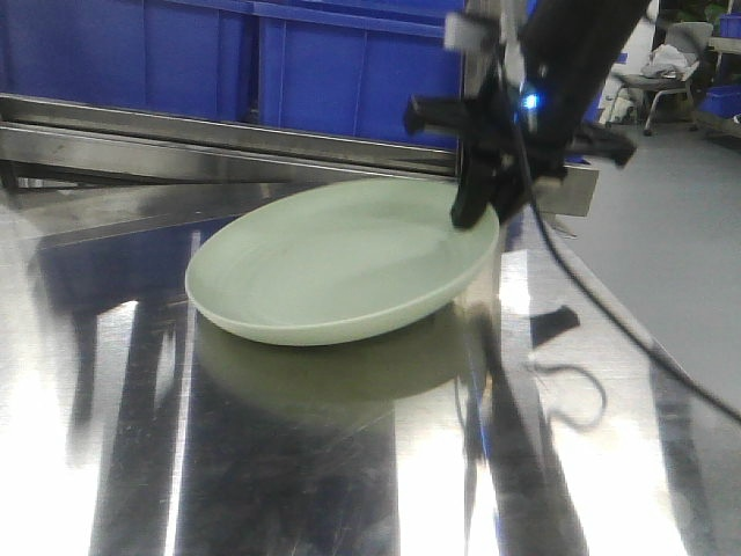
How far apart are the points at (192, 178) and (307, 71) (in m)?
0.205
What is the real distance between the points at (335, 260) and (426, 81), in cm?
39.4
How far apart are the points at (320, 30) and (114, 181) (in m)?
0.346
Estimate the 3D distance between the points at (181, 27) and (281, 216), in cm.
45.9
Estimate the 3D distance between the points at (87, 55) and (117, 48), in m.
0.046
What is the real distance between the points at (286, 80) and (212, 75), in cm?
14.5
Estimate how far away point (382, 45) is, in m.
0.728
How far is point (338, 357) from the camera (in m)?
0.347
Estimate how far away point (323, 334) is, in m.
0.314
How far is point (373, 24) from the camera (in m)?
0.709
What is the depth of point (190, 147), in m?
0.735
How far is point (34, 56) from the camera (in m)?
0.804
